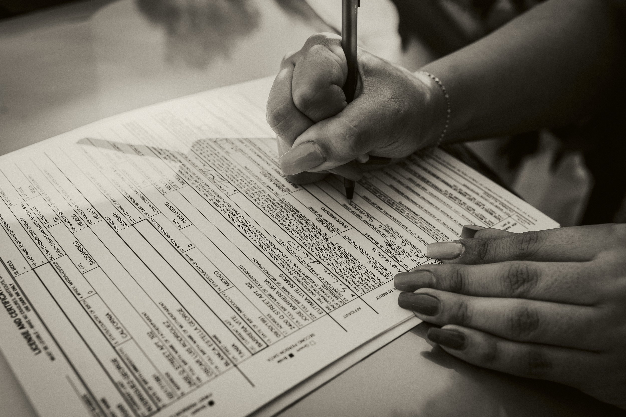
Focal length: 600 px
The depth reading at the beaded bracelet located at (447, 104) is 38.3 cm.
